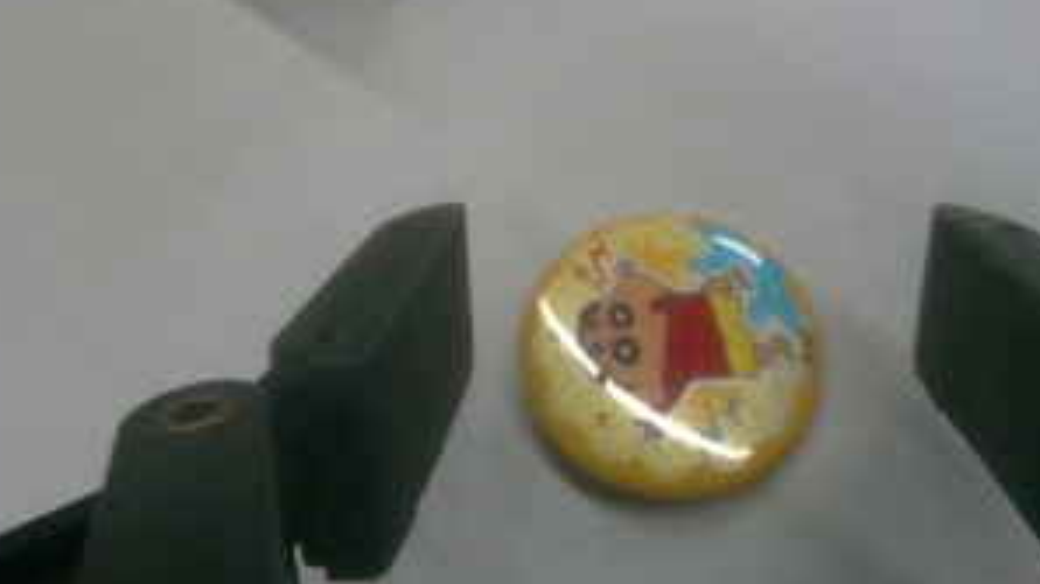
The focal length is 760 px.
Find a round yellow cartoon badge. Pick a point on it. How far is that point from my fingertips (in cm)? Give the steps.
Where the fingertips would meet: pixel (688, 261), depth ~ 11.2 cm
Round yellow cartoon badge: pixel (670, 326), depth ~ 11.1 cm
Ahead = object depth - fingertip depth = 11.1 - 11.2 = -0.1 cm
Right of the fingertips ~ -0.3 cm
Down from the fingertips ~ 0.9 cm
Straight-line distance = sqrt(ahead**2 + right**2 + down**2) = sqrt((-0.1)**2 + (-0.3)**2 + 0.9**2) = 1.0 cm
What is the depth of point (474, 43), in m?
0.153
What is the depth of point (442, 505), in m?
0.108
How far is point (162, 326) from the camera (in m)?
0.125
